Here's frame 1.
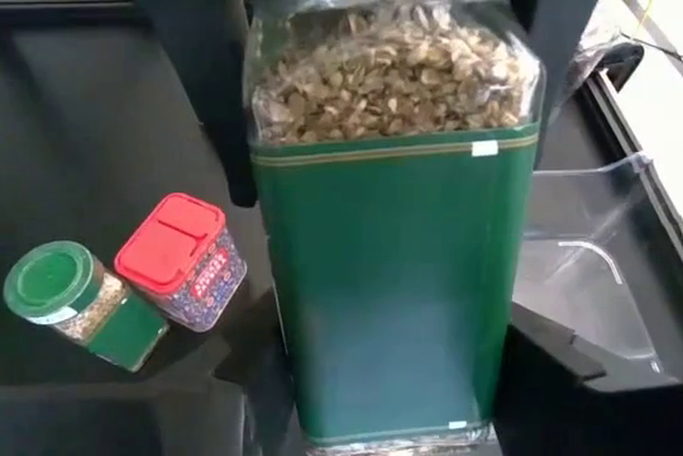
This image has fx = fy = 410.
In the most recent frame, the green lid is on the left.
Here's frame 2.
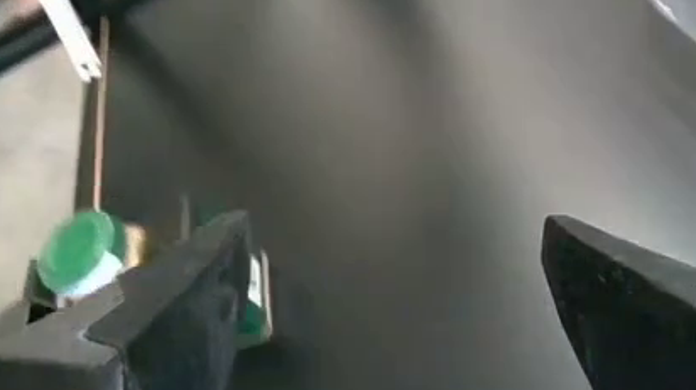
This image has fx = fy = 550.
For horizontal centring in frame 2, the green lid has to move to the right.
